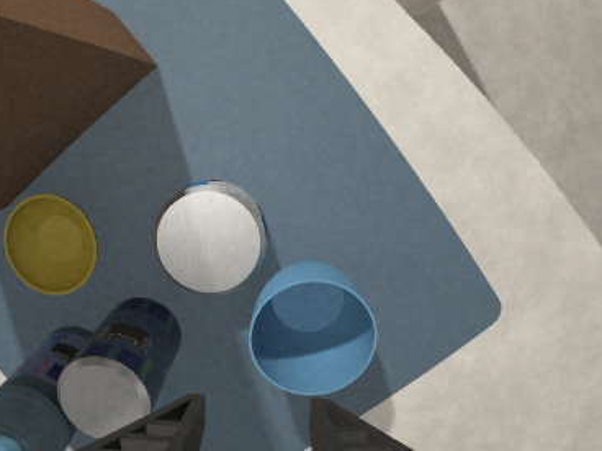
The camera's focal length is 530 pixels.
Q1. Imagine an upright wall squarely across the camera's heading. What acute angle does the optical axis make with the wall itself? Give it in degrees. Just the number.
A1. 13

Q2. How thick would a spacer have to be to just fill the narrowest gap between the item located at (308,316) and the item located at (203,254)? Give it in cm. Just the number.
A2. 1.1

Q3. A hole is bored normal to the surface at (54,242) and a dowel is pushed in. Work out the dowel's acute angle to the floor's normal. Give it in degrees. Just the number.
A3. 0

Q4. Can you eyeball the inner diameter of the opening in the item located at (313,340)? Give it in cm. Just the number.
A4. 8.2

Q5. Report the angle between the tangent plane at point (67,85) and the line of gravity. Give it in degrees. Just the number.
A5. 0

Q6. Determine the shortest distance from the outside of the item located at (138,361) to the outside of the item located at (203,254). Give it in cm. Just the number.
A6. 3.2

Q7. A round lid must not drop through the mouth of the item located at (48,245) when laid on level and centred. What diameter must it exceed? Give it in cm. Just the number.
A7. 7.8

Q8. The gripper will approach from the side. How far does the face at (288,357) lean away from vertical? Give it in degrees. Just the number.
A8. 9

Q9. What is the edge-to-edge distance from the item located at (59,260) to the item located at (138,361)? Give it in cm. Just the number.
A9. 3.2

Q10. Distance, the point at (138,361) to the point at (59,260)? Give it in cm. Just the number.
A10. 14.1

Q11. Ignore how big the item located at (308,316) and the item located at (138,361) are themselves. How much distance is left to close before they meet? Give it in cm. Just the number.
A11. 6.6

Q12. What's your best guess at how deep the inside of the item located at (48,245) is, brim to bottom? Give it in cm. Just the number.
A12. 2.3

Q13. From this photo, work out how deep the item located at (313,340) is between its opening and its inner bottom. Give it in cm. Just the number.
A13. 8.0

